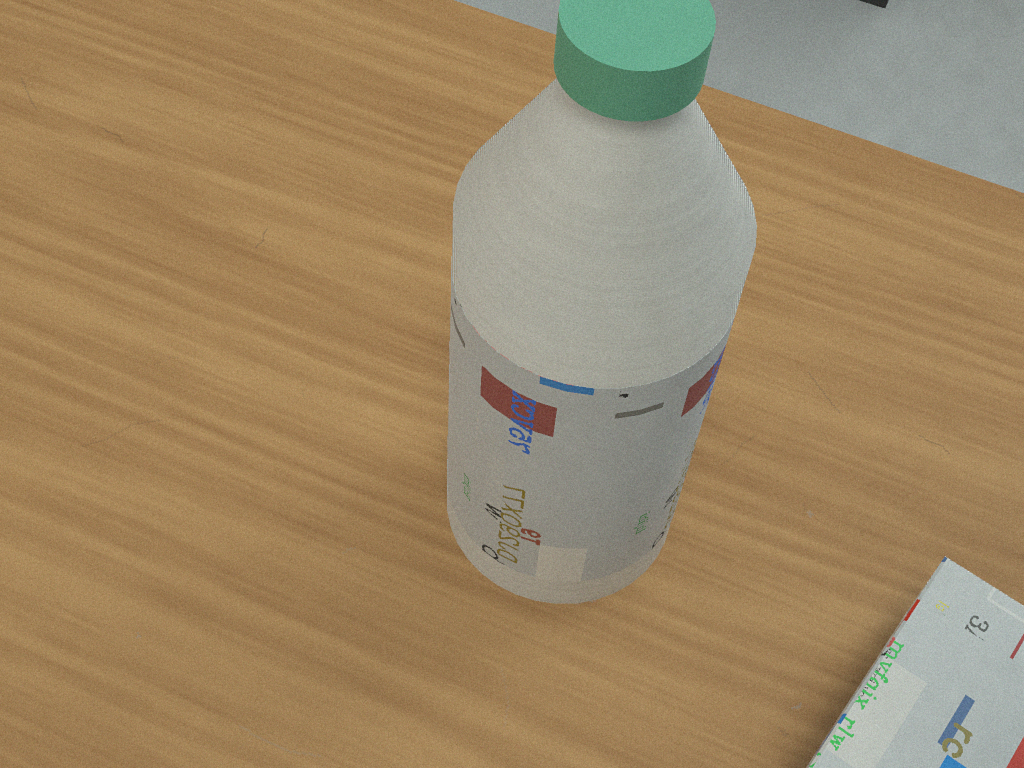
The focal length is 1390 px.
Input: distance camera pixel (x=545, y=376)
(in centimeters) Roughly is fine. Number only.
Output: 31
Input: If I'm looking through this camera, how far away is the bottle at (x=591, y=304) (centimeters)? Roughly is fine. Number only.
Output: 29
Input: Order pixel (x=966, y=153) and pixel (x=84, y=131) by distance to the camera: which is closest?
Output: pixel (x=84, y=131)
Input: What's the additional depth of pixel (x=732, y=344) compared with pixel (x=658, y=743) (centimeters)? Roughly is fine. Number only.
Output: 8
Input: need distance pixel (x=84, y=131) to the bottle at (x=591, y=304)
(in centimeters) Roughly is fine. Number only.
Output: 28
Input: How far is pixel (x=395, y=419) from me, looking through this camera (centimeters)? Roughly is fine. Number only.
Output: 44
